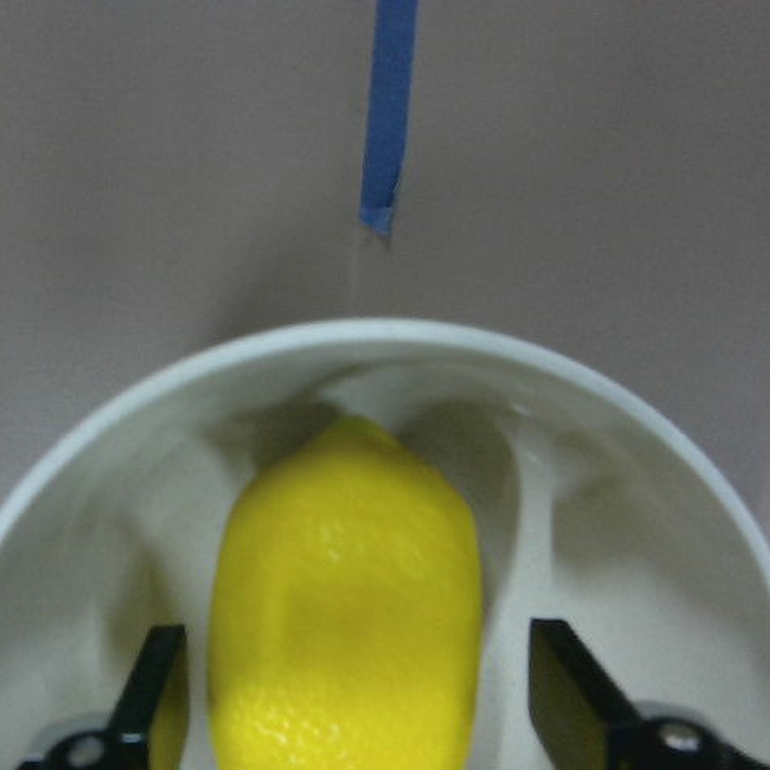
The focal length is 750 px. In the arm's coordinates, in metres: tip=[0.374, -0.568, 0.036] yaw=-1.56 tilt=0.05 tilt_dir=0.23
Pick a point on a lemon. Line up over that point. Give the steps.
Lemon: pixel (345, 634)
Where the gripper would land: (355, 653)
Gap right in the picture ~ -0.003 m
Gap up in the picture ~ 0.014 m
Picture right, in the arm's axes = (cos(yaw), sin(yaw)) = (cos(-1.56), sin(-1.56)) = (0.011, -1.000)
Picture up, in the arm's axes = (-sin(yaw), cos(yaw)) = (1.000, 0.011)
Move = gap right * picture right + gap up * picture up = -0.003 * (0.011, -1.000) + 0.014 * (1.000, 0.011) = (0.014, 0.003) m
Goal = tip + move = (0.374, -0.568) + (0.014, 0.003) = (0.388, -0.565) m
Length of the move = sqrt(0.014**2 + 0.003**2) = 0.014 m
Lined up to begin with (within 0.02 m)? 0.014 < 0.02, so yes
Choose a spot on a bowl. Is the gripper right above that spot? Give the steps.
Bowl: pixel (615, 533)
Where the gripper would land: (355, 653)
Gap right in the picture ~ 0.059 m
Gap up in the picture ~ 0.023 m
Picture right, in the arm's axes = (cos(yaw), sin(yaw)) = (cos(-1.56), sin(-1.56)) = (0.011, -1.000)
Picture up, in the arm's axes = (-sin(yaw), cos(yaw)) = (1.000, 0.011)
Move = gap right * picture right + gap up * picture up = 0.059 * (0.011, -1.000) + 0.023 * (1.000, 0.011) = (0.024, -0.059) m
Goal = tip + move = (0.374, -0.568) + (0.024, -0.059) = (0.398, -0.627) m
Length of the move = sqrt(0.024**2 + (-0.059)**2) = 0.064 m
Lined up (within 0.02 m)? 0.064 >= 0.02, so no
